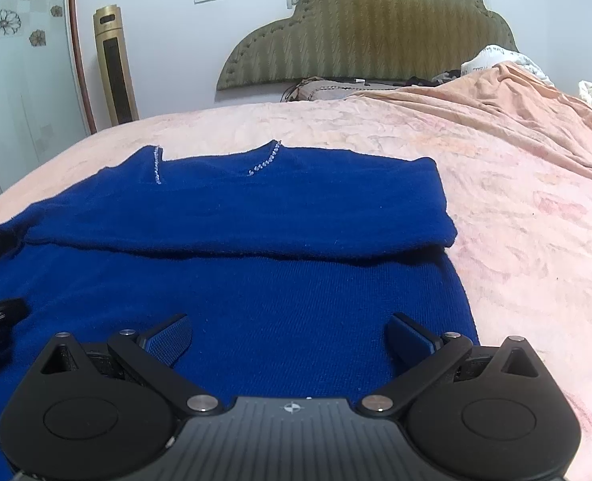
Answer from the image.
Question: From the camera's point of view, which is nearer: the royal-blue knit sweater at pixel <235, 203> or the neckline at pixel <265, 163>?
A) the neckline
B) the royal-blue knit sweater
Answer: B

Question: Tell me the distance between the gold tower heater at pixel <115, 63> and the pink bedspread at pixel <514, 203>.
A) 1.39 m
B) 0.66 m
Answer: A

Question: I'd like the distance from the camera to the olive padded headboard at pixel <367, 31>.
A) 0.58 m
B) 1.16 m
C) 2.34 m
D) 4.72 m
Answer: B

